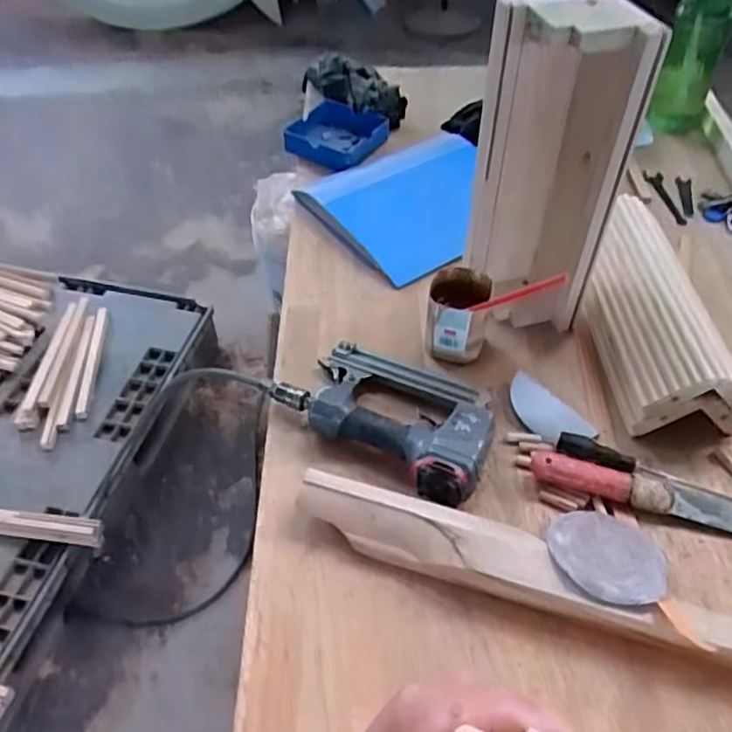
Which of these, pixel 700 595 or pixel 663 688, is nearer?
pixel 663 688

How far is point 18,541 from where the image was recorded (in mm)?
1282

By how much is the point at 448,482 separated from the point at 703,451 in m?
0.311

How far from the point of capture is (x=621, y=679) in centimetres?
54.9

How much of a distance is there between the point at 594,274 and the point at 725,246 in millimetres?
337

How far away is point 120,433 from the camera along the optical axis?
4.869 ft

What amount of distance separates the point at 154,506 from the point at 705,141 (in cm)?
139.2

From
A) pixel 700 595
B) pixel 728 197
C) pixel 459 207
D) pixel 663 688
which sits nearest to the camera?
pixel 663 688

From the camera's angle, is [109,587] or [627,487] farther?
[109,587]

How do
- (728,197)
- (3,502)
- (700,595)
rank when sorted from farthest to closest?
1. (3,502)
2. (728,197)
3. (700,595)

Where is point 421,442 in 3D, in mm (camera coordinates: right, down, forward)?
(58, 80, 666)

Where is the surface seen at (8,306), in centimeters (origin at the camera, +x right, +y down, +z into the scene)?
(-91.3, -15.3, 161.7)

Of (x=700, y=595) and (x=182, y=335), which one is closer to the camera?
(x=700, y=595)

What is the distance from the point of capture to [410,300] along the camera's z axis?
0.878 meters

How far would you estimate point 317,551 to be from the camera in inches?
24.68

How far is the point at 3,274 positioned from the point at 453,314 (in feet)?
4.713

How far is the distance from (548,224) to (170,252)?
4.655 feet

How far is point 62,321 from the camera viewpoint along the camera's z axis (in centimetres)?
160.3

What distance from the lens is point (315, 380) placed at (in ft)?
2.638

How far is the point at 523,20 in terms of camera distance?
65.0cm

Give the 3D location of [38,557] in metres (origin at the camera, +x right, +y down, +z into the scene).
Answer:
(-0.654, 0.383, 1.266)

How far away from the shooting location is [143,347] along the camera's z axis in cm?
160.8

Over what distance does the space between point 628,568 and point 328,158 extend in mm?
849
